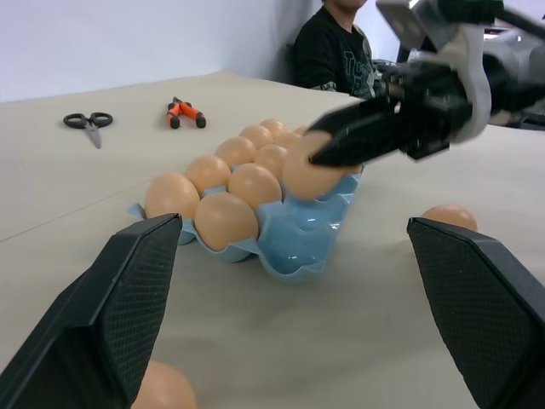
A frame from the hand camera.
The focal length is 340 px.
lens-to-egg carton at 298,233 distance	0.233 m.
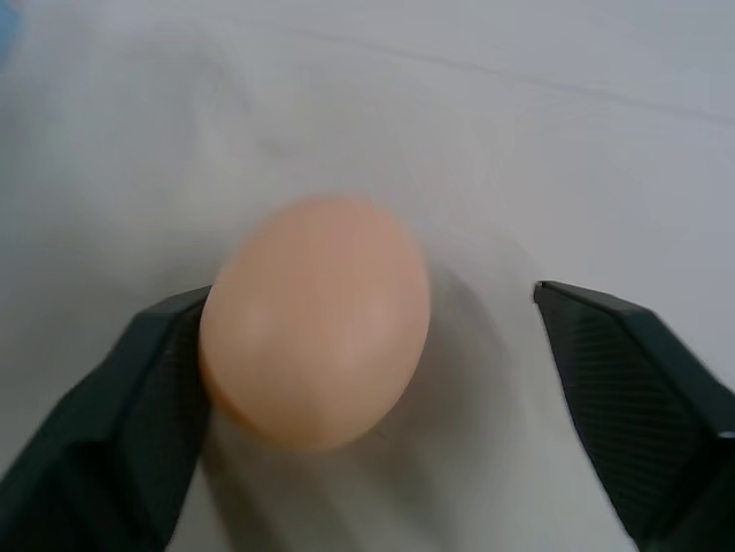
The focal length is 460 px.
lens-to-egg at 316,334 distance	0.072 m.
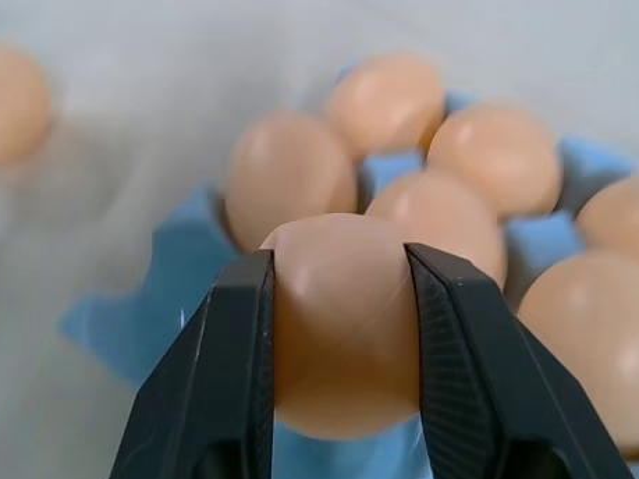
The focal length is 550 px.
lens-to-egg at 341,307 distance	0.087 m.
